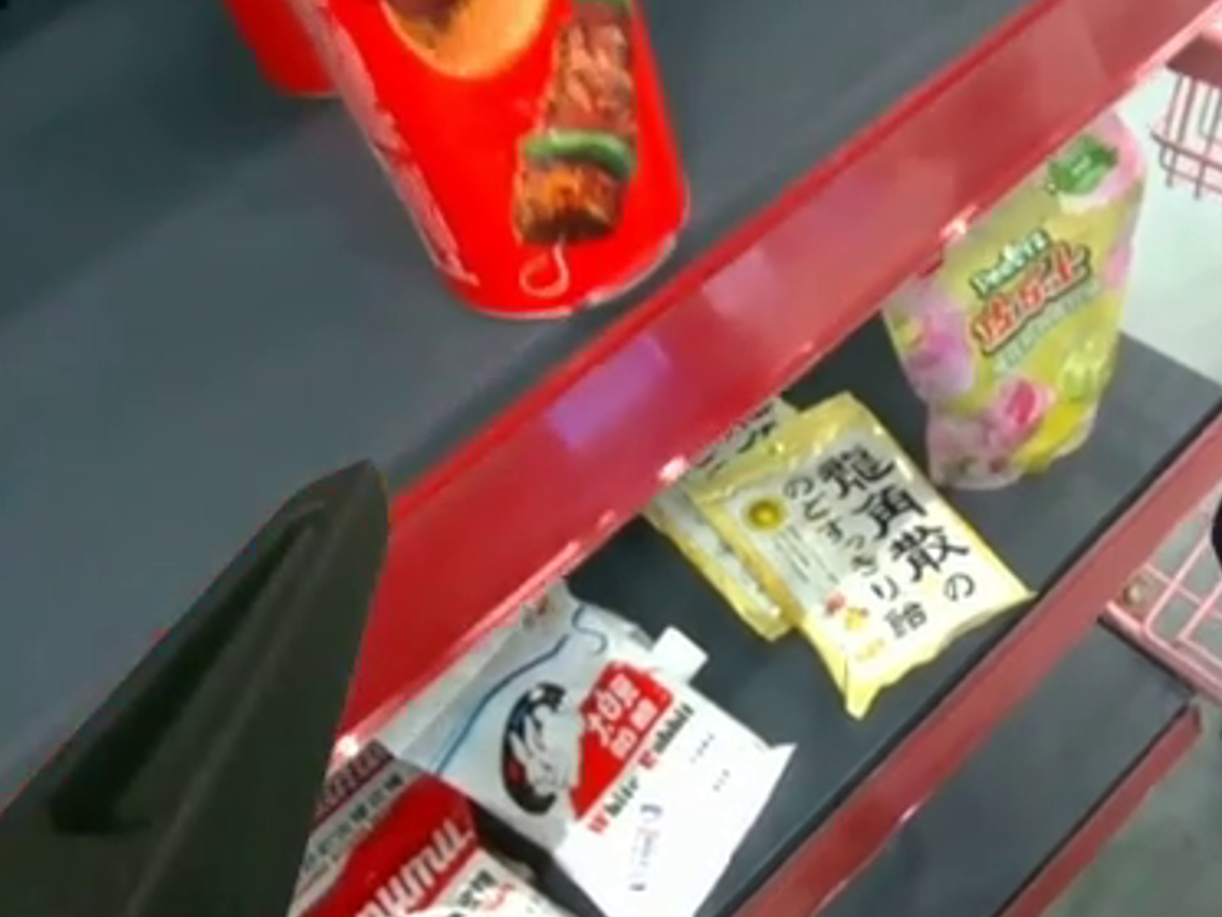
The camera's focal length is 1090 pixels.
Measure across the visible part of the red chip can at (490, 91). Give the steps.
Physical size ~ 6.1 cm
Opposite edges: (376, 153), (639, 11)
Size in pixels = sqrt((639 - 376)**2 + (153 - 11)**2) = 299 px
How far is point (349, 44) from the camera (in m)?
0.20
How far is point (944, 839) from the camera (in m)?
0.98
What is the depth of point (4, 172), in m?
0.35
